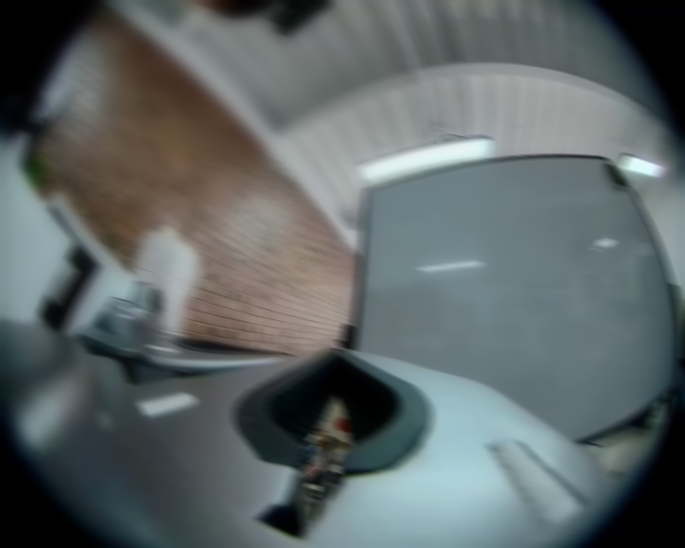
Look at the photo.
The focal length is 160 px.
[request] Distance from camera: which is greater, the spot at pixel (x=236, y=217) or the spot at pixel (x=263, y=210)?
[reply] The spot at pixel (x=263, y=210)
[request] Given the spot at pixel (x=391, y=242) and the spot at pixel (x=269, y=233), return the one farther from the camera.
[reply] The spot at pixel (x=269, y=233)
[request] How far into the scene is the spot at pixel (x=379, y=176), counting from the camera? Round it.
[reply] Roughly 134 centimetres
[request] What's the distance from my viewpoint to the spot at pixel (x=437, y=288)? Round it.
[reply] Roughly 39 centimetres
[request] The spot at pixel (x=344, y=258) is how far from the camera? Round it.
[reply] Roughly 224 centimetres
